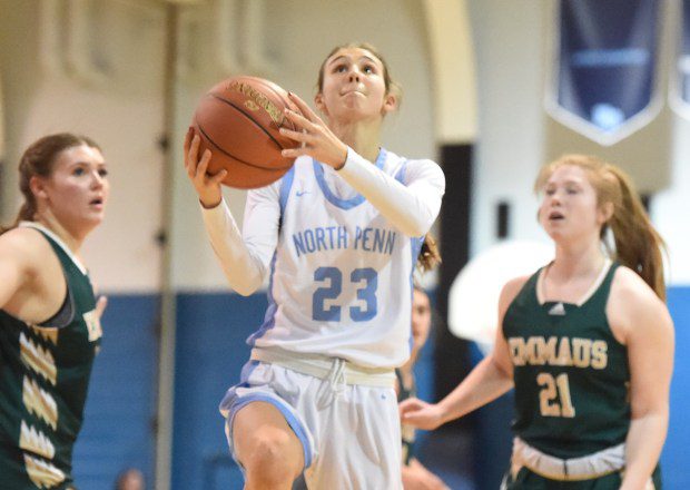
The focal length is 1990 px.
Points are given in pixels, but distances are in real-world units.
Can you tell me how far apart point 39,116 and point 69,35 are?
0.62m

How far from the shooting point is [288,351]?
19.9 ft

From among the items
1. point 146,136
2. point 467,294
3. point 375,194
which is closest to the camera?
point 375,194

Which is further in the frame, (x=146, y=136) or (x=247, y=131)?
(x=146, y=136)

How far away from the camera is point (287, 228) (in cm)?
623

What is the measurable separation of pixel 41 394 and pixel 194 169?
1186 mm

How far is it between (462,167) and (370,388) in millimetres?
7475

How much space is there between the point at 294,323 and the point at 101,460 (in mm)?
8670

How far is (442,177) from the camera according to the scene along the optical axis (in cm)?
630

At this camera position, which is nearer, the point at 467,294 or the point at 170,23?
the point at 467,294

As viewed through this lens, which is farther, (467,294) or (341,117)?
(467,294)

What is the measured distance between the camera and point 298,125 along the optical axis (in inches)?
212

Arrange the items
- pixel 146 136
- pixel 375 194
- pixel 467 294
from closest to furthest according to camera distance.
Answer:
pixel 375 194 → pixel 467 294 → pixel 146 136

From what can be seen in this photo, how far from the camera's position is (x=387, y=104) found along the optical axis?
21.9ft

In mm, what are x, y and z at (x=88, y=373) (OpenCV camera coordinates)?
(-845, 423, 6549)

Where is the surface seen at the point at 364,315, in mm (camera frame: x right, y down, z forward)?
(60, 218, 6127)

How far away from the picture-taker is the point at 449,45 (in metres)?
13.5

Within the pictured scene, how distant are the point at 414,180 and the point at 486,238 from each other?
7236mm

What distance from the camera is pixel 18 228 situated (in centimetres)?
645

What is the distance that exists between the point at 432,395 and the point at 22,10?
3953 mm

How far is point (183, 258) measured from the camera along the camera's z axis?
15634mm

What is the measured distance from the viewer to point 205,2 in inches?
603

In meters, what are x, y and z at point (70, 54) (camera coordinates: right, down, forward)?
(-1.96, -1.36, 14.22)
